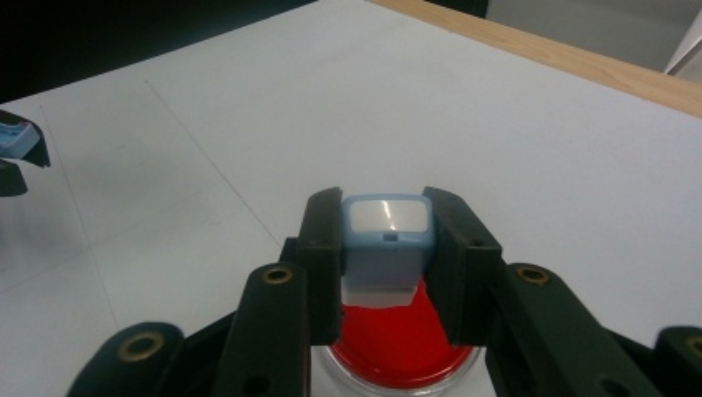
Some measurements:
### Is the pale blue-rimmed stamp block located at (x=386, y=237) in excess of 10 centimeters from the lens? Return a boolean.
false

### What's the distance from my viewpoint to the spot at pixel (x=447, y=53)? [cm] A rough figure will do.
36 centimeters

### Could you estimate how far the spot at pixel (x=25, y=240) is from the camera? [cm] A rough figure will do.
23 centimeters

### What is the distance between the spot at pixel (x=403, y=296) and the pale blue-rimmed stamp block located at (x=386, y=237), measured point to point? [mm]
26 millimeters

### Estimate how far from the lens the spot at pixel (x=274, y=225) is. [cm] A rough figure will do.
22 centimeters

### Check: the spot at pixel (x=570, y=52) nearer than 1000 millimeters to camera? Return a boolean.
true

